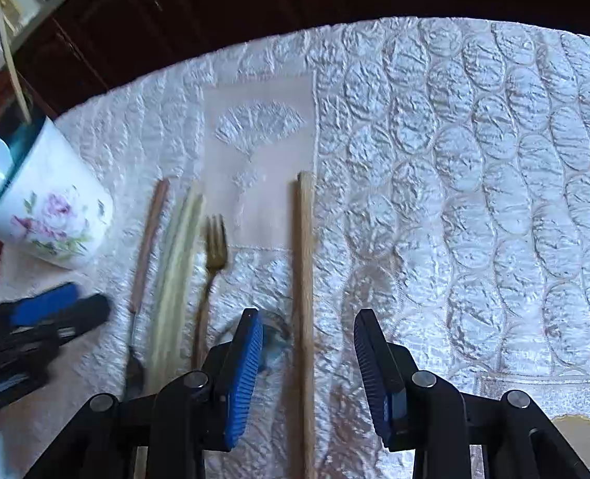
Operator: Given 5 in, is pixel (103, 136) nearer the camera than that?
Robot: No.
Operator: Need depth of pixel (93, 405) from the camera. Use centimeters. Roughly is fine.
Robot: 6
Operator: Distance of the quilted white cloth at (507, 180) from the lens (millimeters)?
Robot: 157
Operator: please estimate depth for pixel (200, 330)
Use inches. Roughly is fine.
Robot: 7
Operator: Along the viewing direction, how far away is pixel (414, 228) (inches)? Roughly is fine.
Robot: 7
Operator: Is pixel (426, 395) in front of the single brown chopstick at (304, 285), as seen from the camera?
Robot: Yes.
